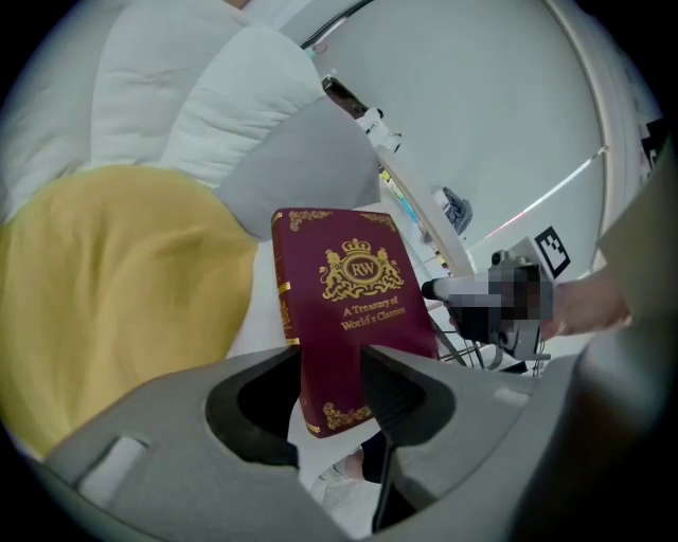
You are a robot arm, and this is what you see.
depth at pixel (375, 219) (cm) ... 20.1
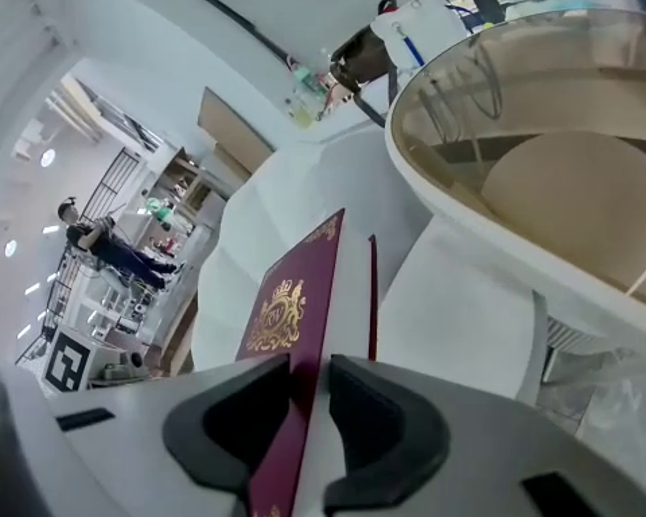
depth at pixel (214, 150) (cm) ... 172.5
